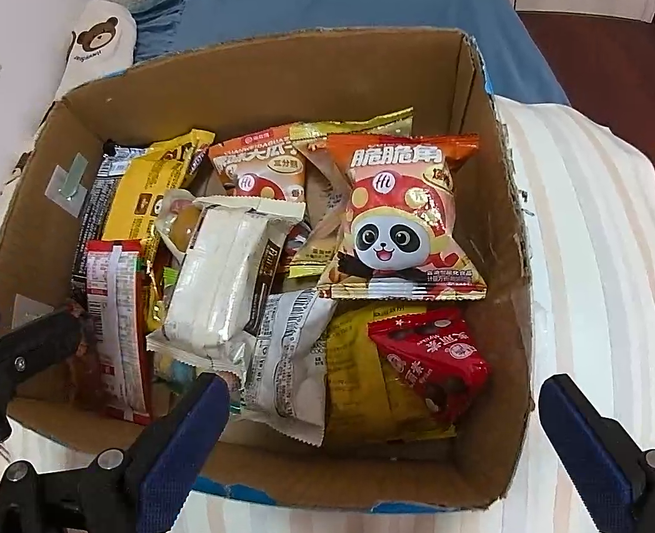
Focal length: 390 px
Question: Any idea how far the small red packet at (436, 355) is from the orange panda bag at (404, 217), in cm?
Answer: They're about 6.5 centimeters apart.

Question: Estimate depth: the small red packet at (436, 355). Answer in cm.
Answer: 17.0 centimeters.

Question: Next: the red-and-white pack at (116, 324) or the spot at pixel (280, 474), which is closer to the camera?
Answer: Going with the spot at pixel (280, 474).

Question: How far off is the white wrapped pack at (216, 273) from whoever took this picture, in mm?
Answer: About 216 millimeters.

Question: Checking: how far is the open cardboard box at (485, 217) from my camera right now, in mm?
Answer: That's 183 millimeters.

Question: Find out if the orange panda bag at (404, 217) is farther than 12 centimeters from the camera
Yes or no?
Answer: yes

